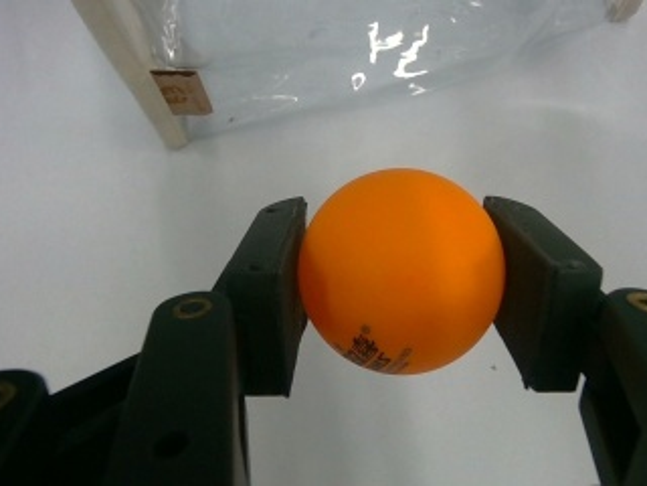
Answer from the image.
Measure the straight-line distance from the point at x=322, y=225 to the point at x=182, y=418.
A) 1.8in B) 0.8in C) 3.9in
A
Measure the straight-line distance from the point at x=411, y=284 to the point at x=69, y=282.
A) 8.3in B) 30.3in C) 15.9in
A
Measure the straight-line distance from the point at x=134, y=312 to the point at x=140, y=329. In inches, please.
0.3in.
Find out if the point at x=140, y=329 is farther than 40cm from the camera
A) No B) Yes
A
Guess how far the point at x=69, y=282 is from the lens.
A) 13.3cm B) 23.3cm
B
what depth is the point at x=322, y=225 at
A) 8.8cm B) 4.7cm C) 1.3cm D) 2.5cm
A
